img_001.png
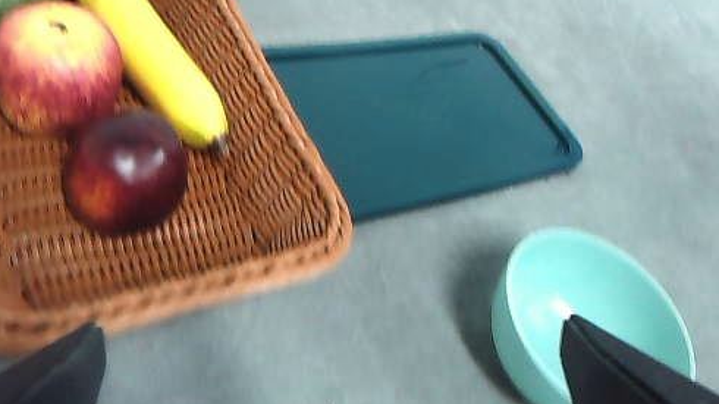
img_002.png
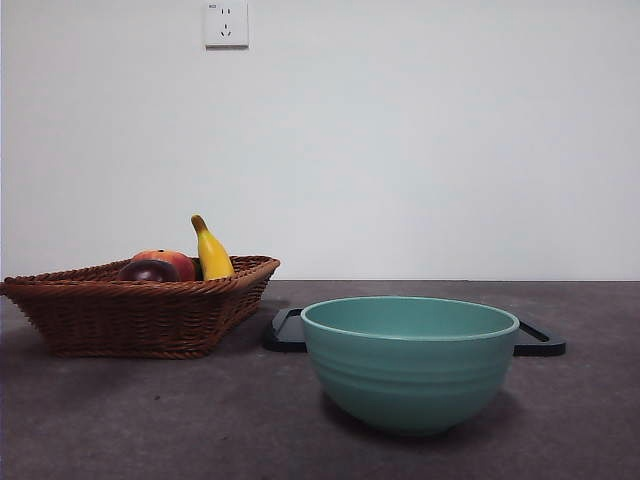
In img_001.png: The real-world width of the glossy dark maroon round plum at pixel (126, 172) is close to 6.2cm.
